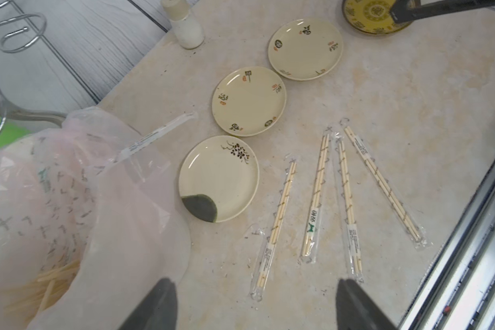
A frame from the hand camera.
> If I'm looking through this camera, how far away is the cream plate seen at 219,176?
a) 0.48 m b) 0.30 m c) 0.18 m
a) 0.48 m
> Need to know: does aligning with the cream plate seen at 219,176 require a leftward move of the jaws?
a) No b) Yes
b) Yes
